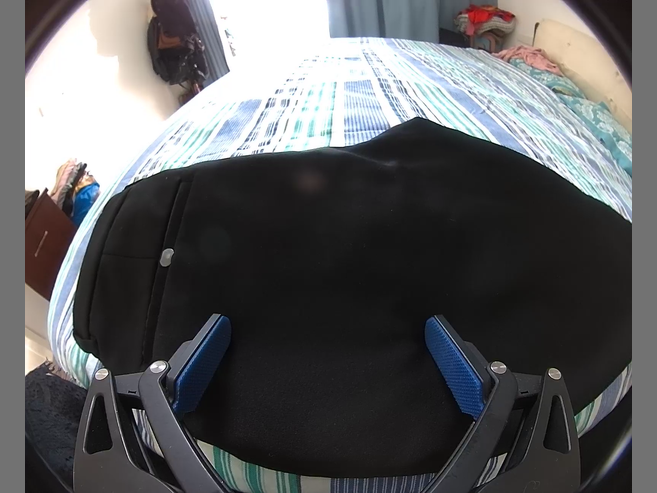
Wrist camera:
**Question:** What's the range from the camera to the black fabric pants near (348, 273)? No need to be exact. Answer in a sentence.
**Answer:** The camera depth at the black fabric pants near (348, 273) is 0.12m.

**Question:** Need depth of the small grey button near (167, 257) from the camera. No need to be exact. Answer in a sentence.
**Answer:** Measured from the camera, the small grey button near (167, 257) is 0.12m away.

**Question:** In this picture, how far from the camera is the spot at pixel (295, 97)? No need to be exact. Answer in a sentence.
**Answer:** The range from the camera to the spot at pixel (295, 97) is 0.34m.

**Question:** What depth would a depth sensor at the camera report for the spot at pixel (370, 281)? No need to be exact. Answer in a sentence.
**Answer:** By my estimate, the spot at pixel (370, 281) is 0.12m from the camera.

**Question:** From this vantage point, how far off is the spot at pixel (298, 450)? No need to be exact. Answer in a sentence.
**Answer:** The distance between the lens and the spot at pixel (298, 450) is 0.07m.

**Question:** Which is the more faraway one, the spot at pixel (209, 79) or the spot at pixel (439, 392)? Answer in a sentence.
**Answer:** Between the spot at pixel (209, 79) and the spot at pixel (439, 392), the greater distance from the camera belongs to the spot at pixel (209, 79).

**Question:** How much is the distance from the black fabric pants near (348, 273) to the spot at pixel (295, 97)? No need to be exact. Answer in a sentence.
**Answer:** Measured in 3D, the distance from the black fabric pants near (348, 273) to the spot at pixel (295, 97) is 0.37m.

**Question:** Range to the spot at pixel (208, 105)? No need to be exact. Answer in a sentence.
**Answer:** By my estimate, the spot at pixel (208, 105) is 0.43m from the camera.

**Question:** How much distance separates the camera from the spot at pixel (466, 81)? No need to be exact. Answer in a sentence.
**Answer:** The camera sees the spot at pixel (466, 81) at a depth of 0.43m.

